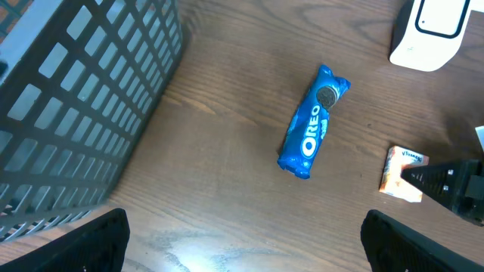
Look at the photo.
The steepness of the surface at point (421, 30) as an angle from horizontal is 17 degrees.
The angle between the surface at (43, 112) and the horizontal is 81 degrees.
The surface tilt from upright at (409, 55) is 4 degrees.
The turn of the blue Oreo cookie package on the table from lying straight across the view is 62 degrees.
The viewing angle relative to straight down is 16 degrees.
